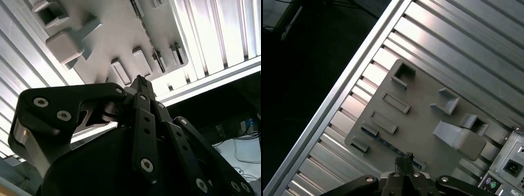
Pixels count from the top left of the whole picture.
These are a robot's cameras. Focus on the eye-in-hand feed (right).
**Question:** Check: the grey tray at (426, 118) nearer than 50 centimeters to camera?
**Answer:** yes

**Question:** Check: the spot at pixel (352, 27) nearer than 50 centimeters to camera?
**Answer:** no

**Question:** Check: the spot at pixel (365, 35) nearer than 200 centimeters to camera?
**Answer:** yes

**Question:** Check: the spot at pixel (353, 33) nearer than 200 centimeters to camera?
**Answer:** yes

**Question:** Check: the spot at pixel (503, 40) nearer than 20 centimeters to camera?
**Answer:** no

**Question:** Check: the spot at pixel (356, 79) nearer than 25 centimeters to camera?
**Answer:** no

